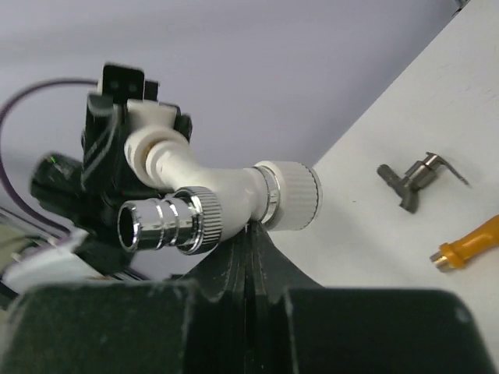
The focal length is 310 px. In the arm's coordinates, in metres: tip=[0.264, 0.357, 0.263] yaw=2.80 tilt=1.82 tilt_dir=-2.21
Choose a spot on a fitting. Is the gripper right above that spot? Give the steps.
Fitting: at (184, 220)
Where the gripper would land: below the picture
Offset right in the picture ~ 0.006 m
Offset up in the picture ~ -0.034 m (as if seen from straight overhead; perspective puts the point's pixel above the landing spot)
Picture right, in the arm's axes = (cos(yaw), sin(yaw)) = (cos(2.80), sin(2.80)) = (-0.942, 0.335)
Picture up, in the arm's axes = (-sin(yaw), cos(yaw)) = (-0.335, -0.942)
Move = offset right * picture right + offset up * picture up = 0.006 * (-0.942, 0.335) + (-0.034) * (-0.335, -0.942) = (0.006, 0.034) m
Goal = tip + move = (0.264, 0.357) + (0.006, 0.034) = (0.270, 0.391) m
Distance to move = sqrt(0.006**2 + 0.034**2) = 0.035 m
Lined up (within 0.02 m)? 0.035 >= 0.02, so no
